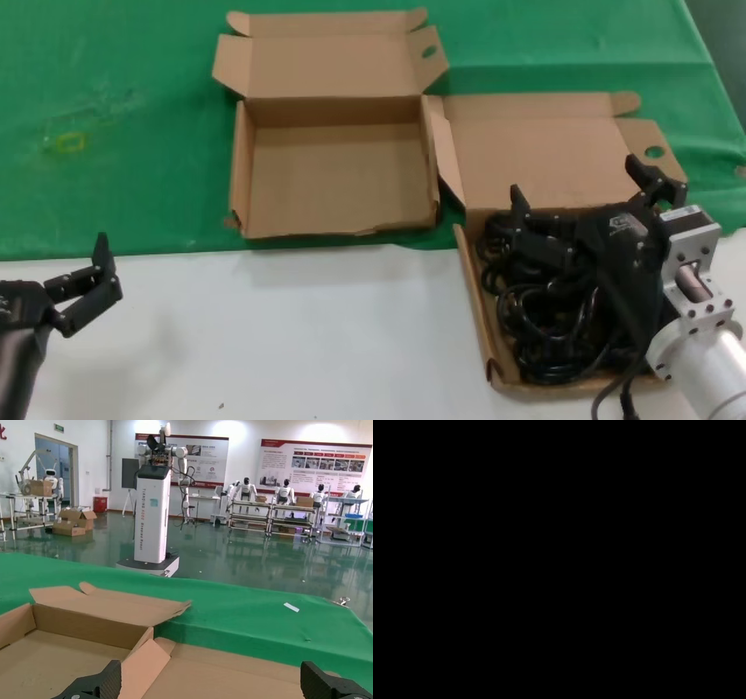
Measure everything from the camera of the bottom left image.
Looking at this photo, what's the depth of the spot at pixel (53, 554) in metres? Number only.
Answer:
3.64
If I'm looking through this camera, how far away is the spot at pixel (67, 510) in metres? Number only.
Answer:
5.02
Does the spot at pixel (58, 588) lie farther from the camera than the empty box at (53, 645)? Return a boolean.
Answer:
true
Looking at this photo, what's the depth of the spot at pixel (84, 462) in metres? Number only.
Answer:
6.33
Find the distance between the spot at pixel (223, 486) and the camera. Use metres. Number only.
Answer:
6.43
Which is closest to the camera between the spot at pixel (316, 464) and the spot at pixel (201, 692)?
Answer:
spot at pixel (201, 692)
